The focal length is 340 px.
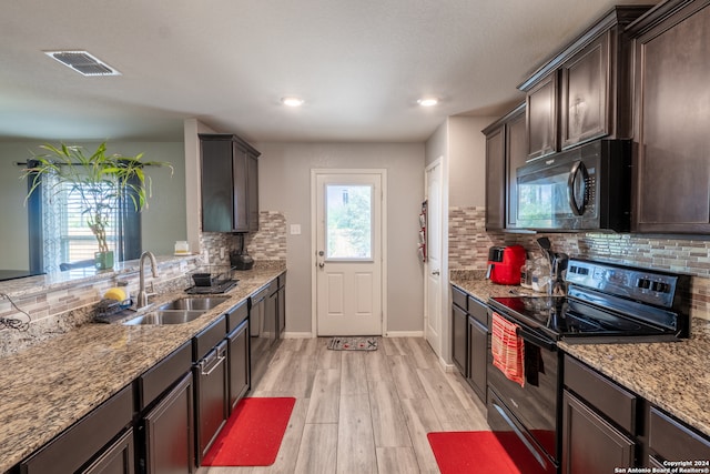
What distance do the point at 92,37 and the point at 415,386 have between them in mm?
3209

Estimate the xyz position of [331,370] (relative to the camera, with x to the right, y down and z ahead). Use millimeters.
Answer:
(-228, 1272, 3230)

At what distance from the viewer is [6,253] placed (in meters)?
4.08

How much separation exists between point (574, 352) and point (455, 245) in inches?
69.9

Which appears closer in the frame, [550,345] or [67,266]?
[550,345]

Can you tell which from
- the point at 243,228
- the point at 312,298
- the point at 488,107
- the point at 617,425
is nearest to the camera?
the point at 617,425

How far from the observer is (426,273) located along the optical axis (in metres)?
3.96

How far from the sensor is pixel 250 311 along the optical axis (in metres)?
2.70

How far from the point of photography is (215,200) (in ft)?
10.6

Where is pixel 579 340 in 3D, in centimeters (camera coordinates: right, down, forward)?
(98, 45, 148)

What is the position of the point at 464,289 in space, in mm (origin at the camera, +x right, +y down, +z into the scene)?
(889, 424, 2748)

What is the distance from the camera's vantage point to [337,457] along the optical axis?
2021 millimetres

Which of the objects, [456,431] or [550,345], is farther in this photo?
[456,431]

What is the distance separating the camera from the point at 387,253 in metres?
4.11

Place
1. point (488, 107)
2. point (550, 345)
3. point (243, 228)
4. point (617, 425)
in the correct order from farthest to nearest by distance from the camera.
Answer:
point (243, 228) → point (488, 107) → point (550, 345) → point (617, 425)

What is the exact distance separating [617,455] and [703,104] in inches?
49.5

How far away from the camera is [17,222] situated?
4.08 meters

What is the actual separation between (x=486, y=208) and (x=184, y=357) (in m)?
2.65

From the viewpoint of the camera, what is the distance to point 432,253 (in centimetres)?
371

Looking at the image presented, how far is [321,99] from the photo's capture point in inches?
104

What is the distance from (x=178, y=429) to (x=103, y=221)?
56.1 inches

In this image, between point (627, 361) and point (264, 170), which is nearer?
point (627, 361)

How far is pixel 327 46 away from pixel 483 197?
6.52 ft
